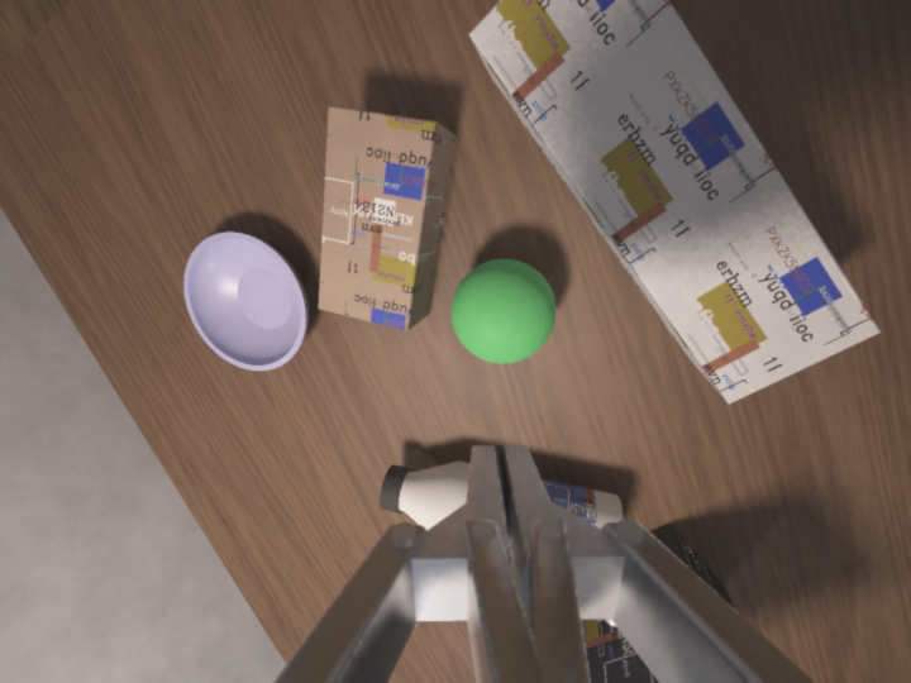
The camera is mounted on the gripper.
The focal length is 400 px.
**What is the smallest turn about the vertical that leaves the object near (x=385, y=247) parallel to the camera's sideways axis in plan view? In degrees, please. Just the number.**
80

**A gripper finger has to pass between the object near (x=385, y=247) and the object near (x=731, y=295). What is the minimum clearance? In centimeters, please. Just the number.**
3.1

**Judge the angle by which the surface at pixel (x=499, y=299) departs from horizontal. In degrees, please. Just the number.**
26

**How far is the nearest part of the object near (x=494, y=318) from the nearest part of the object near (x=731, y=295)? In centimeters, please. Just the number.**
3.6

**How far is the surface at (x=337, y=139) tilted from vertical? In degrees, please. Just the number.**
90

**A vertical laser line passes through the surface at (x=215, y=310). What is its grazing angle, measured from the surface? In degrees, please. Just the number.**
49

